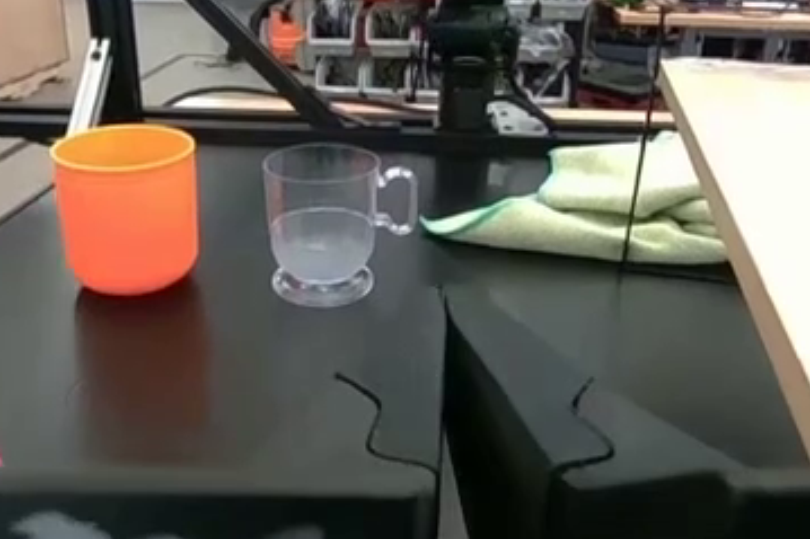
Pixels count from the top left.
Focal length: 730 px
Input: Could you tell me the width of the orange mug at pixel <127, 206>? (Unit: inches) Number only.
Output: 3.2
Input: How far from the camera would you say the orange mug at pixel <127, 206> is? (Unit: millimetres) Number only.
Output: 429
